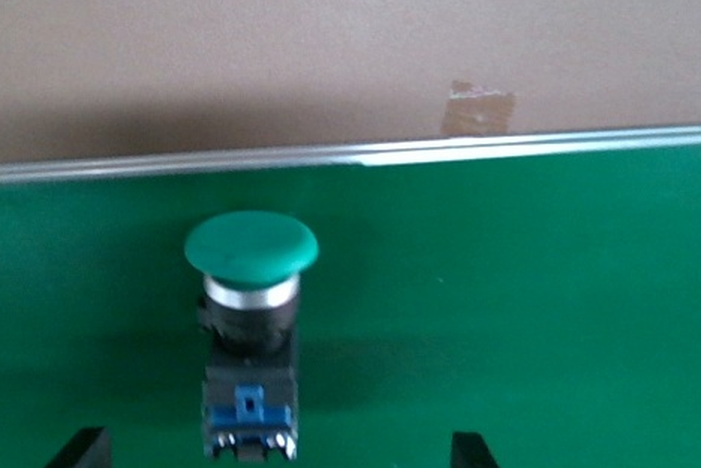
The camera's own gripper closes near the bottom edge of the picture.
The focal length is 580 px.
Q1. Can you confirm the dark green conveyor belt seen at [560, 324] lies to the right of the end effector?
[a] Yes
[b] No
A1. a

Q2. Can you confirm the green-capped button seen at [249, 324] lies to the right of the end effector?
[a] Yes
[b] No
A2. b

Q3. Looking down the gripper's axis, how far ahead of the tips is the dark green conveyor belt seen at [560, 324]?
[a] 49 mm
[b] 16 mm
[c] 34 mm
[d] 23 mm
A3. a

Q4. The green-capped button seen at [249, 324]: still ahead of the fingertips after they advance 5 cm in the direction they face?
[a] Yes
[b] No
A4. b

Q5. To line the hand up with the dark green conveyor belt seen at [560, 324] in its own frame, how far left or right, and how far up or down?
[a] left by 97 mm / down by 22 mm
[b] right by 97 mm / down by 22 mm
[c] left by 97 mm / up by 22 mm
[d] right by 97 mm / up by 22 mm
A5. d

